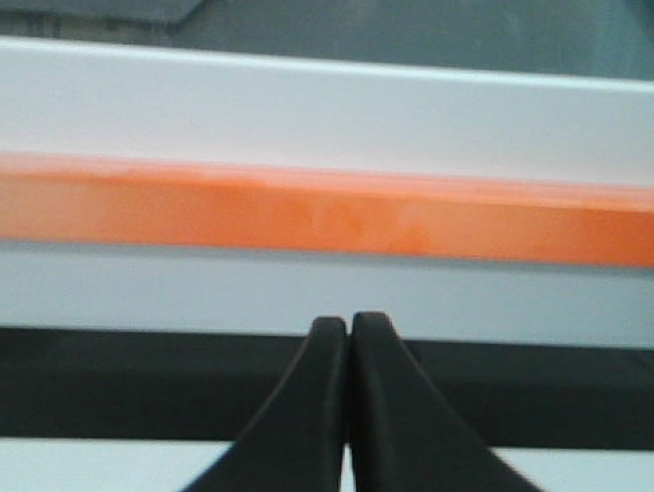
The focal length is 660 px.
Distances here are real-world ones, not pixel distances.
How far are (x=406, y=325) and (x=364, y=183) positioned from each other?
0.201 ft

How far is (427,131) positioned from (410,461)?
0.168m

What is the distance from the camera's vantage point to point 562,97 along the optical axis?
22.5 centimetres

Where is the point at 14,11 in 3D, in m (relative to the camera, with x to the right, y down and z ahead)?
(-0.424, -0.319, 0.898)

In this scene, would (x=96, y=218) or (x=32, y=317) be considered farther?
(x=32, y=317)

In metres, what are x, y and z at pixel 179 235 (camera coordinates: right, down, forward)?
(-0.047, -0.003, 0.211)

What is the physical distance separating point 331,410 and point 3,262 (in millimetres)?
181

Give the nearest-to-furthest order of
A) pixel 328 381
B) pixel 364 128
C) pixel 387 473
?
pixel 387 473 < pixel 328 381 < pixel 364 128

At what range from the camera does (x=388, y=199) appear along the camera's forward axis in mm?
212

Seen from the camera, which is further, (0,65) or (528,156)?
(528,156)

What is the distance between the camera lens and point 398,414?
0.084 m

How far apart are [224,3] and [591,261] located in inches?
31.68

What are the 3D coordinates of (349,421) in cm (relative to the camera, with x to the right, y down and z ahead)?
(0.3, 2.6, 10.1)

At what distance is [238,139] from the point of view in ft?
0.738

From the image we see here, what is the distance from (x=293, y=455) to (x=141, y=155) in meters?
0.169

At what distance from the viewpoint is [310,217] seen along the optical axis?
21.3 centimetres

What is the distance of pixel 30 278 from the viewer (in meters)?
0.233

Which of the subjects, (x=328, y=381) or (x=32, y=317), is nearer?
(x=328, y=381)

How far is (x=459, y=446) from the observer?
7.7cm

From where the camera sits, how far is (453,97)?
8.78 inches

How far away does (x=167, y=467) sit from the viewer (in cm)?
25.6

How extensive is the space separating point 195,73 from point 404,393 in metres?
0.156

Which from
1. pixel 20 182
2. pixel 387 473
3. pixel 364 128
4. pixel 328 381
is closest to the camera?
pixel 387 473
